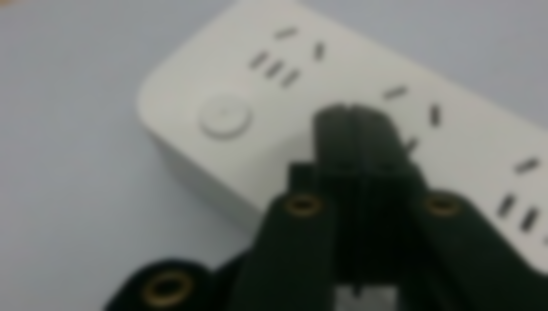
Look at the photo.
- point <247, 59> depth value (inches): 5
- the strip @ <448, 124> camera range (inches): 5
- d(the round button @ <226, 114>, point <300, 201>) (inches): 2
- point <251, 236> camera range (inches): 5
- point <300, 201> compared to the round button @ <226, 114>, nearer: point <300, 201>
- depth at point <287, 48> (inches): 5
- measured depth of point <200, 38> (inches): 6
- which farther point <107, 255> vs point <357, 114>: point <107, 255>
